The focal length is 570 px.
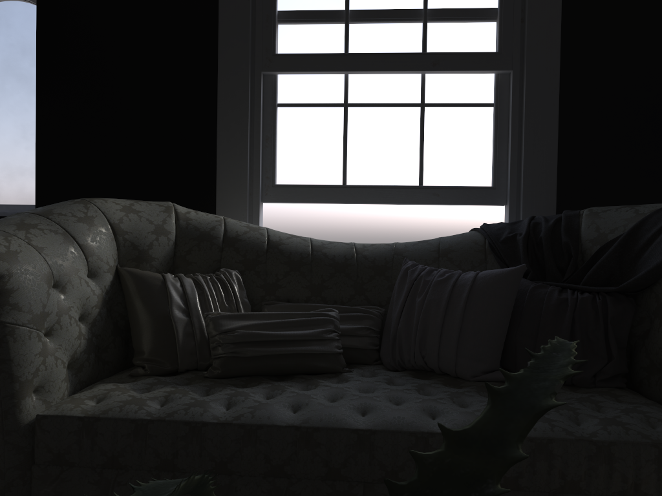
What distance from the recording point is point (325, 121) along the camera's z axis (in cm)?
324

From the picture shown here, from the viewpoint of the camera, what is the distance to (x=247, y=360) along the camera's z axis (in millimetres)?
2074

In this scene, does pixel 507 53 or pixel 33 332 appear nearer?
pixel 33 332

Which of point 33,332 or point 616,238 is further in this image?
point 616,238

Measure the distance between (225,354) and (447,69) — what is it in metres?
2.00

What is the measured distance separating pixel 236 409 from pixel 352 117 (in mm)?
1980

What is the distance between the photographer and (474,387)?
2.00m

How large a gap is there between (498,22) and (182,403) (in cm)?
256

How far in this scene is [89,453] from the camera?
1695 mm

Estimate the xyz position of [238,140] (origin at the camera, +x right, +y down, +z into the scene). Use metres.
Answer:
(-0.51, -0.66, 3.17)

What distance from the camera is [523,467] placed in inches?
62.2

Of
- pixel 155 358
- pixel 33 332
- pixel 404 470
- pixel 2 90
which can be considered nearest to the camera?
pixel 404 470

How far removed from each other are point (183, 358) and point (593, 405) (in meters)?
1.43

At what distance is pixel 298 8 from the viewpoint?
3181 millimetres

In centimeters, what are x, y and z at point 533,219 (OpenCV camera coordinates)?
(93, -18, 262)

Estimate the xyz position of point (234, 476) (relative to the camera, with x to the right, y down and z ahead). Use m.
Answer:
(-0.28, 0.64, 1.67)

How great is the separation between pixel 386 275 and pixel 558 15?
1.72 metres

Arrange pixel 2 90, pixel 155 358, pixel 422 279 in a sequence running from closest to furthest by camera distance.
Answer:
pixel 155 358 < pixel 422 279 < pixel 2 90

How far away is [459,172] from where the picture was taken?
10.5 feet

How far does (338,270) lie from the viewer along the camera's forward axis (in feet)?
8.54

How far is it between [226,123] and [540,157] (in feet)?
5.61

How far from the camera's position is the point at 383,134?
321cm

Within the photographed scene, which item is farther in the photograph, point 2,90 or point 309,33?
point 2,90
